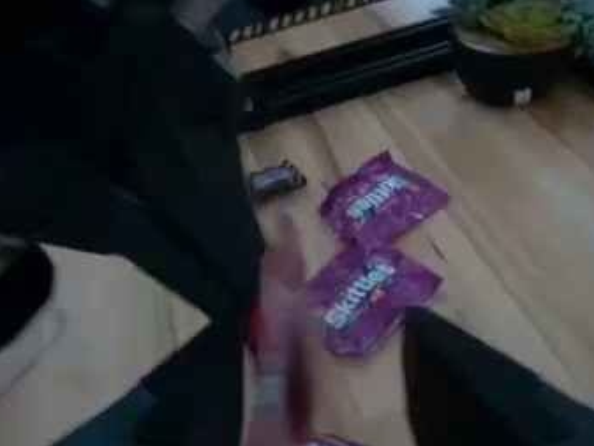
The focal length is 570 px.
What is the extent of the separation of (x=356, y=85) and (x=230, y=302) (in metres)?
0.453

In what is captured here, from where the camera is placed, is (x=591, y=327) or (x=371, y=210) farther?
(x=371, y=210)

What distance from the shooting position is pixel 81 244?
14.0 centimetres

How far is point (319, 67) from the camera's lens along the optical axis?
580 millimetres

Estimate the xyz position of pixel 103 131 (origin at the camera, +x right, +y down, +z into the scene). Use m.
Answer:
(-0.048, -0.023, 0.140)

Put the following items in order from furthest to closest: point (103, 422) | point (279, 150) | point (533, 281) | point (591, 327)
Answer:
point (279, 150), point (533, 281), point (591, 327), point (103, 422)

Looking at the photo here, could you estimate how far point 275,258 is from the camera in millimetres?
139

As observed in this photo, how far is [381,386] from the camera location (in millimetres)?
328

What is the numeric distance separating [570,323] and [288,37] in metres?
0.455

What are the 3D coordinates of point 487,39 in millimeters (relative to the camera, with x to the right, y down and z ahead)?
(154, -149, 481)

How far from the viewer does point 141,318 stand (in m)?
0.390

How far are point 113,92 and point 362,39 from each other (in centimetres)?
49.7

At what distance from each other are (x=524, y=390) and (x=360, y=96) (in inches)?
19.83

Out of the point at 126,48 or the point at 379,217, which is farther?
the point at 379,217

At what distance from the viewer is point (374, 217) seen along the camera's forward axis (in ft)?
1.373

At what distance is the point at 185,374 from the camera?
76mm

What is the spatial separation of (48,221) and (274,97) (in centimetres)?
43.1

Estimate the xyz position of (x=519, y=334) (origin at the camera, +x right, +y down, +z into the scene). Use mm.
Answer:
(128, 64, 341)

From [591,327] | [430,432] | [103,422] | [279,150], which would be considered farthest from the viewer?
[279,150]

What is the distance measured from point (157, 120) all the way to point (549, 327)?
0.936ft

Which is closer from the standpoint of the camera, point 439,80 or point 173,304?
point 173,304

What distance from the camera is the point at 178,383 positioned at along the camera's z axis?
0.074m

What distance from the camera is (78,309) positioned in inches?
15.89
